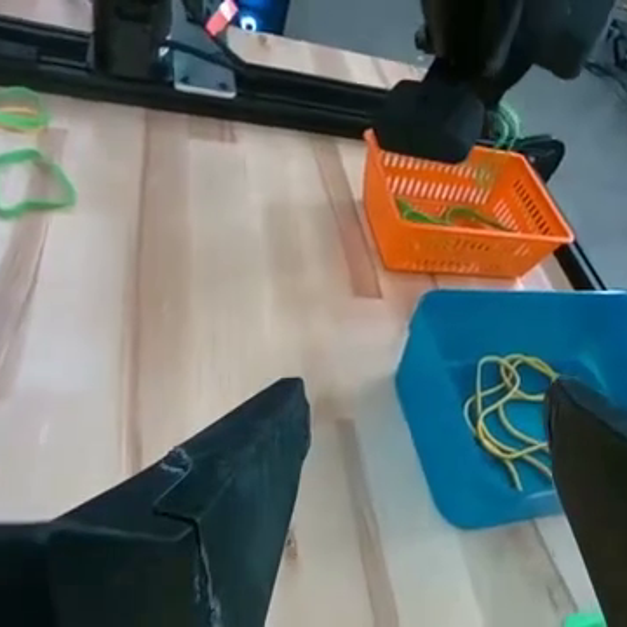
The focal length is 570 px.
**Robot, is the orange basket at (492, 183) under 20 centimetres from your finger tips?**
No.

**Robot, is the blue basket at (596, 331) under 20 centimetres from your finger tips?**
No.

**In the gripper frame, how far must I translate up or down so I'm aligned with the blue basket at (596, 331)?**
10.6 centimetres down.

